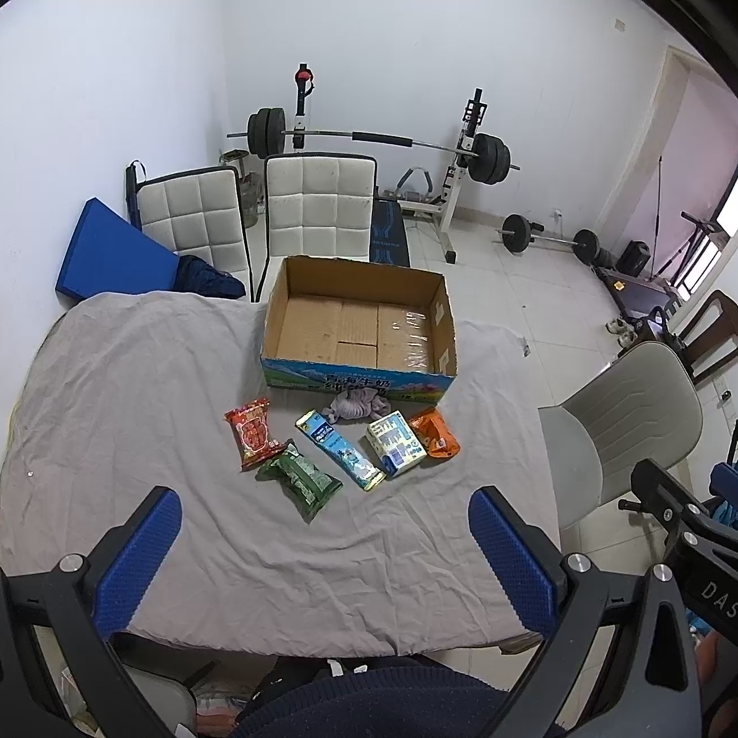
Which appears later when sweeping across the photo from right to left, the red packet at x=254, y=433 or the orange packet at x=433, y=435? the red packet
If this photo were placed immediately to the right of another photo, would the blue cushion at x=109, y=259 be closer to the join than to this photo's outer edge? yes
